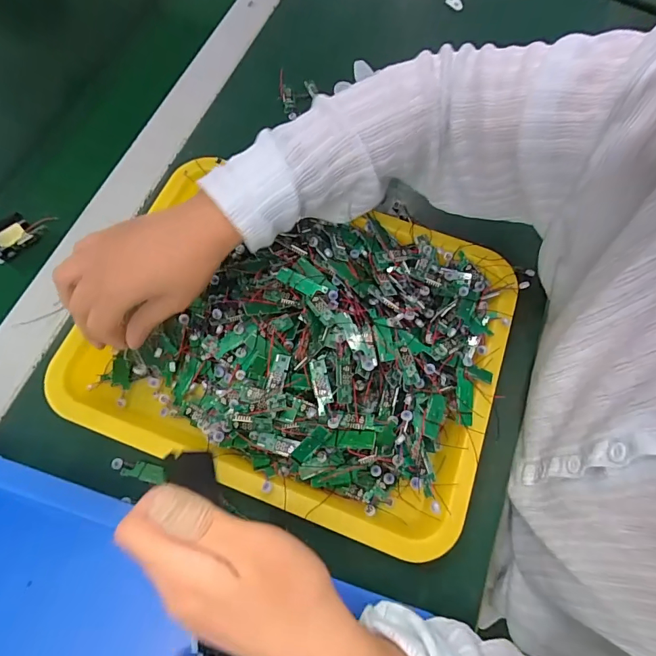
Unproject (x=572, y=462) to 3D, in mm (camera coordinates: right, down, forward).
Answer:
(160, 89, 271)

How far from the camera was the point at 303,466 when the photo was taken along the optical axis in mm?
309

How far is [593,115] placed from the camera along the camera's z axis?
0.761 ft

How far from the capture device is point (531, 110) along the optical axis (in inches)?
9.90

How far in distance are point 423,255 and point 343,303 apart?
8.8cm

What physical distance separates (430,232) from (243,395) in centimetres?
21.8

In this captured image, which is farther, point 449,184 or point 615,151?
point 449,184

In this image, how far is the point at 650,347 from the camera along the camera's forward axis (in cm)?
23.2

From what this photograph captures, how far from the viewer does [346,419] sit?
1.024 feet

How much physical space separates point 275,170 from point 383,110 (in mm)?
87

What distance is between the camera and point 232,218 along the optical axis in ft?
0.882

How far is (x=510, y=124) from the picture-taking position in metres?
0.264

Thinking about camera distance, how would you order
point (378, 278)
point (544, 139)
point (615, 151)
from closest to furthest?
point (615, 151) → point (544, 139) → point (378, 278)

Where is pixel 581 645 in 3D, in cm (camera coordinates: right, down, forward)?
(17.5, 22.0, 28.6)

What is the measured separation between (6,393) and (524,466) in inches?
16.70

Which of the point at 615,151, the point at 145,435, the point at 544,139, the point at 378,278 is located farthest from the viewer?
the point at 378,278

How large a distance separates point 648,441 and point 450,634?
155 mm

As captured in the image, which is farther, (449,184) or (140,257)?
(449,184)

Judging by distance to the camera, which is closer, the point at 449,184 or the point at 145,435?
the point at 145,435

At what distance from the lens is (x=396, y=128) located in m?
0.287

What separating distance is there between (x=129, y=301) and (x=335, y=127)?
0.580ft

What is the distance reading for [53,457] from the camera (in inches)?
12.89

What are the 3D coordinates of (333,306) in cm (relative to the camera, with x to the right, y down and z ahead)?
(0.4, -1.8, 33.7)
